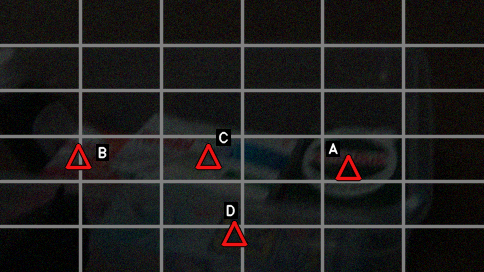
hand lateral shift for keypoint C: left by 6 centimeters
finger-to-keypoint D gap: 14 centimeters
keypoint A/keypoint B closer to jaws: keypoint A
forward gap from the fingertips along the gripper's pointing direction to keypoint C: 15 centimeters
